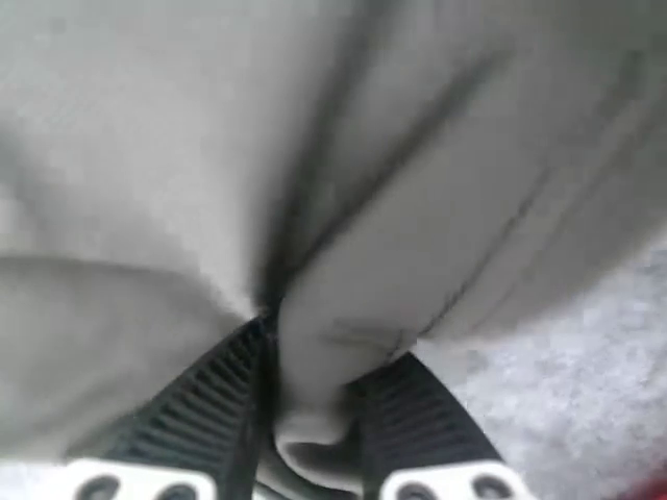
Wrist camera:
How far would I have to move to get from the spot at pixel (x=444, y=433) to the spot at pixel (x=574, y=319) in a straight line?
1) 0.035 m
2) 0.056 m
2)
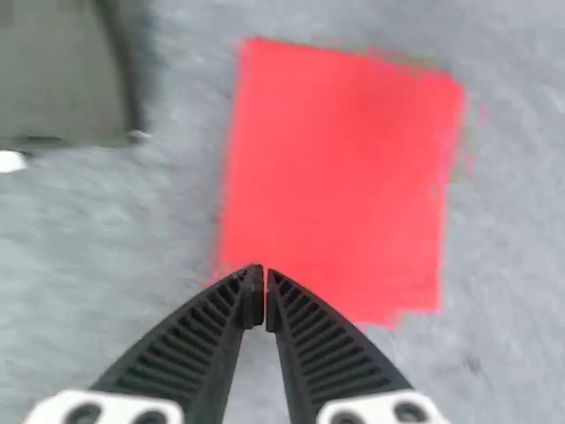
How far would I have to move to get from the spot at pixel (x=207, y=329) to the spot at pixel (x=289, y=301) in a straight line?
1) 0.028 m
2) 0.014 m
1)
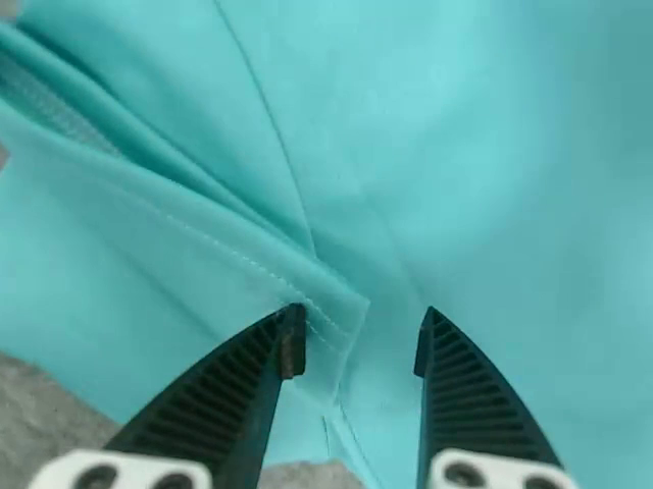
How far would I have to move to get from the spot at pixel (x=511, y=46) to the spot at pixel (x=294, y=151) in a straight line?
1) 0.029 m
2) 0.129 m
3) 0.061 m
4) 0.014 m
3)
